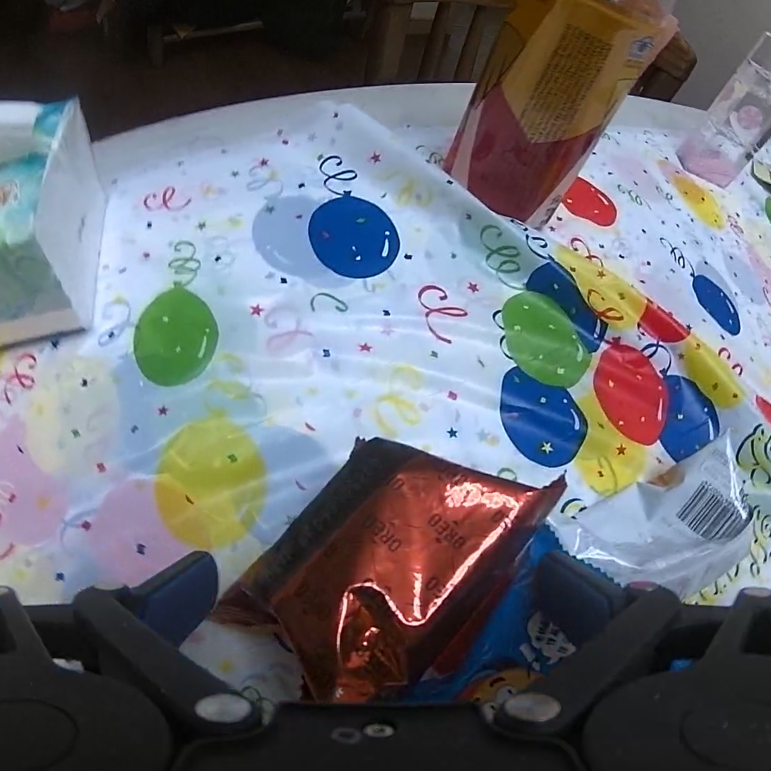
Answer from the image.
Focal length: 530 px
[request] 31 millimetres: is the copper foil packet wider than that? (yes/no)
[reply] Yes
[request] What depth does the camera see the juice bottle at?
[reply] 175 millimetres
